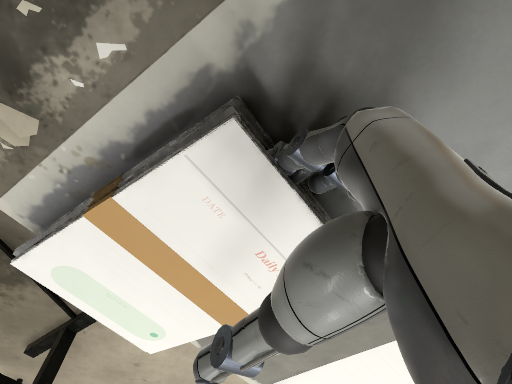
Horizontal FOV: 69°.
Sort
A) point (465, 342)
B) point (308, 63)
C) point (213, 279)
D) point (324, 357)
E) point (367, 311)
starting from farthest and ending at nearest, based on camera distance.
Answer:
point (324, 357), point (213, 279), point (308, 63), point (367, 311), point (465, 342)

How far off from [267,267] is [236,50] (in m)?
0.138

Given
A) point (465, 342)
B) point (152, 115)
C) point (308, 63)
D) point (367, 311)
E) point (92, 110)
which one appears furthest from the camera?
point (92, 110)

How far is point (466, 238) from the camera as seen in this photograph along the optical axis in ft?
0.244

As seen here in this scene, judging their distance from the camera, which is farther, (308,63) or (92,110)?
(92,110)

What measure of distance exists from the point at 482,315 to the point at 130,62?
0.975 m

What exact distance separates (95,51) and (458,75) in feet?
2.945

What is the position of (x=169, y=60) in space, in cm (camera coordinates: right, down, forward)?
(-4.9, -7.5, 21.0)

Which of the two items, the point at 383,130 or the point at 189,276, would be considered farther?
the point at 189,276

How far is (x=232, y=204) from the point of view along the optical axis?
0.217 metres

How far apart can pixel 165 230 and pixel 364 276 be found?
0.168m

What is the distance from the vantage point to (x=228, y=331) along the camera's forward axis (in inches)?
5.72

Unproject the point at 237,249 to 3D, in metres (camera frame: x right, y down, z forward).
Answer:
(-0.012, 0.038, 0.241)

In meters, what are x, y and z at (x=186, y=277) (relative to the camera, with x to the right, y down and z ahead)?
(-0.050, 0.062, 0.267)

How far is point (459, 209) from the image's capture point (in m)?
0.080

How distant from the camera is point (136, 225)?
238 mm

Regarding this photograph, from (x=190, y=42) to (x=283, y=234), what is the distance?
0.404 ft

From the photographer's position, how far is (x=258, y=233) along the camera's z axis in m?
0.229

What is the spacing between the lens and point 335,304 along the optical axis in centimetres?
10.0

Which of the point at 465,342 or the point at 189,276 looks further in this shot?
the point at 189,276

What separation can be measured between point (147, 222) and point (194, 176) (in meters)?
0.053

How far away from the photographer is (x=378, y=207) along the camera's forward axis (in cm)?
10.0

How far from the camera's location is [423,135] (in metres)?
0.112
